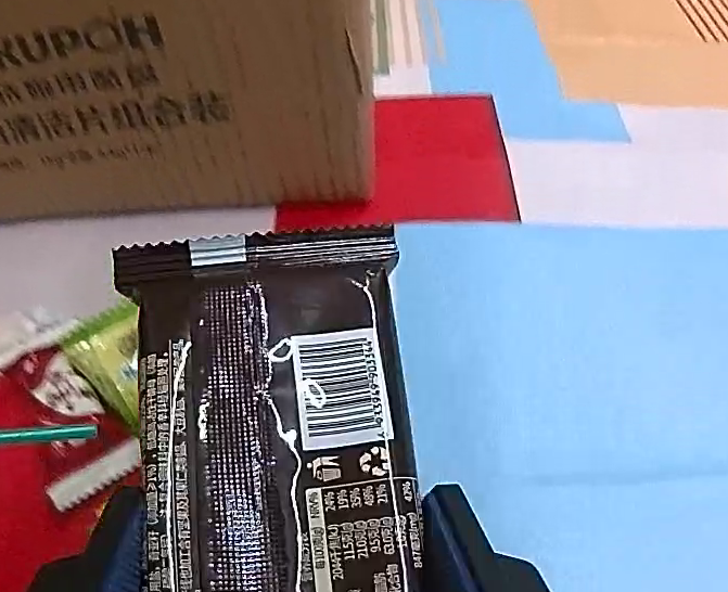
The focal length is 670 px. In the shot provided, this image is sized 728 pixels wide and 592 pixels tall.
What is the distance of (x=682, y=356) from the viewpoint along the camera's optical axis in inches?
8.50

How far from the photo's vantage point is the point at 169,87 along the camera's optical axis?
21.4 cm

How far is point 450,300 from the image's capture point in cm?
23.5

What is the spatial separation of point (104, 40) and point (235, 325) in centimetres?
12.8

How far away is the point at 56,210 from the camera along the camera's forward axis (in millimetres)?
265

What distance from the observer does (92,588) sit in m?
0.081

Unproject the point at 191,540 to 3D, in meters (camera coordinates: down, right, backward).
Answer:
(0.041, -0.029, -0.105)

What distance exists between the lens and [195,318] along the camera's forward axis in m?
0.128

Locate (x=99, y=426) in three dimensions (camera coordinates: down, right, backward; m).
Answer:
(0.042, -0.085, -0.202)

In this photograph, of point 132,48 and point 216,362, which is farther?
point 132,48

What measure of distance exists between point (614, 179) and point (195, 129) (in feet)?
0.564

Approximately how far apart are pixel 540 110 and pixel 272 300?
21.5 cm

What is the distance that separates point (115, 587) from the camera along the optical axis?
0.086 metres

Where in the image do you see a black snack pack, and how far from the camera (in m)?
(288, 550), 0.106 m

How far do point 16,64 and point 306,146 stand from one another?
4.28 inches

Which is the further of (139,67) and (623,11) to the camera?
(623,11)

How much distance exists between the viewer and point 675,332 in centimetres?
22.2

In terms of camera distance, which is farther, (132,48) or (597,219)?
(597,219)
